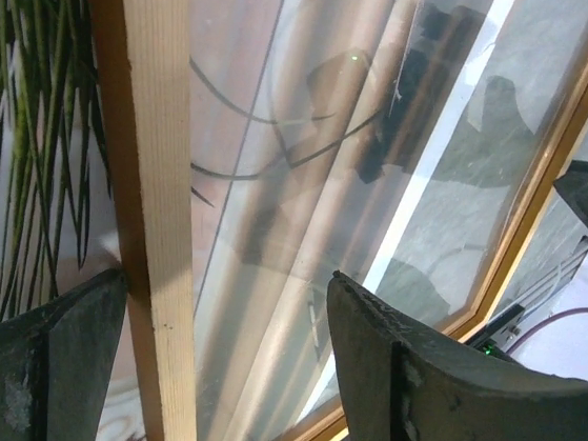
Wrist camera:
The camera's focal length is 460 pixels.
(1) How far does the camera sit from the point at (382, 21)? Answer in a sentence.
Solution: From where the picture was taken, the point at (382, 21) is about 16.8 cm away.
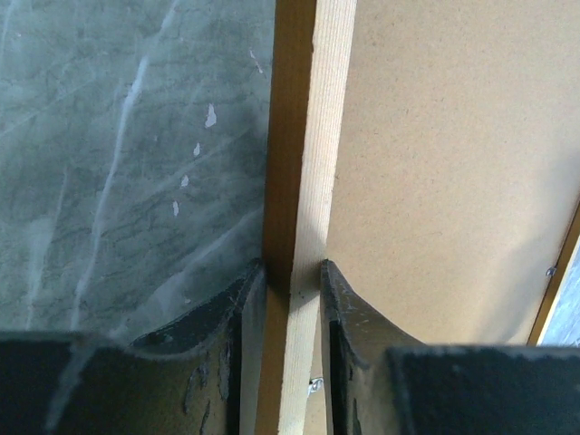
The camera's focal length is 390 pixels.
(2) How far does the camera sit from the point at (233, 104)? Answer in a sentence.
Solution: From where the picture was taken, the point at (233, 104) is about 12.3 cm away.
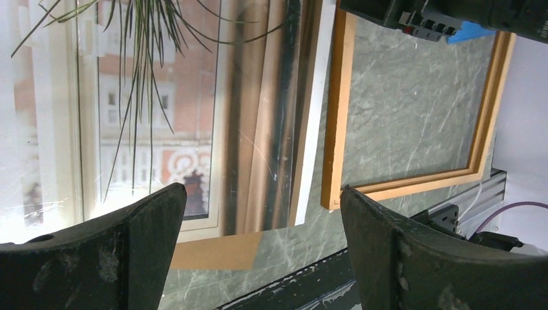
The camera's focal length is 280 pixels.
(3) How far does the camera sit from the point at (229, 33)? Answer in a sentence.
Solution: From where the picture was taken, the point at (229, 33) is about 26.8 cm away.
